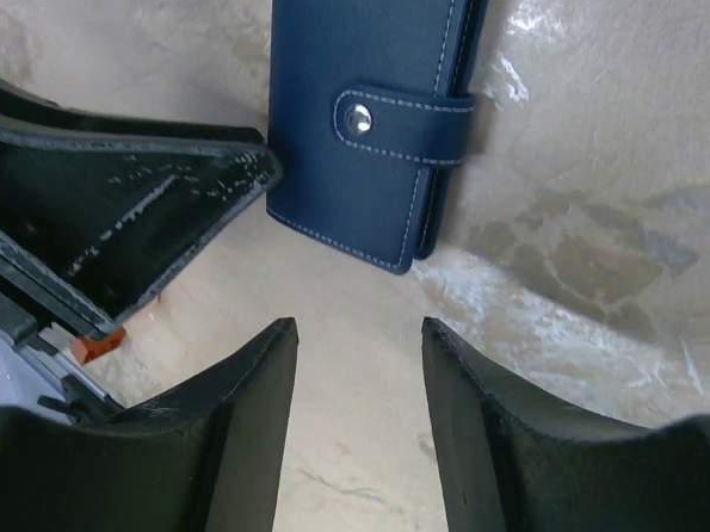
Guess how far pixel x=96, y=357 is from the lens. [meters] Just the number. 0.372
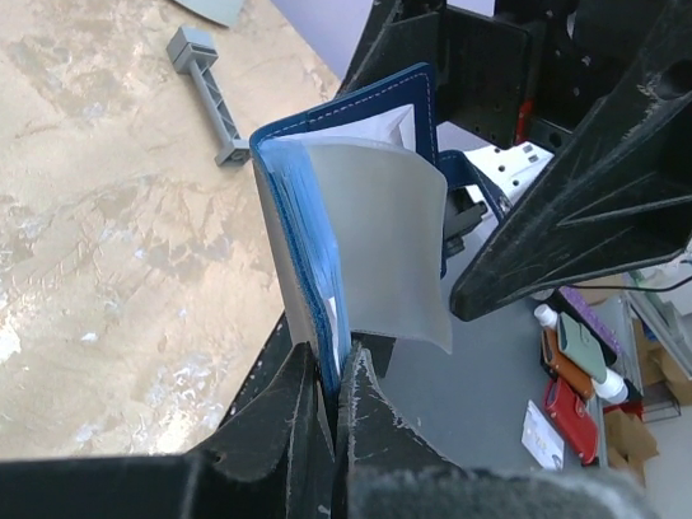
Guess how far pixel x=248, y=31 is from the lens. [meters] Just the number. 0.608
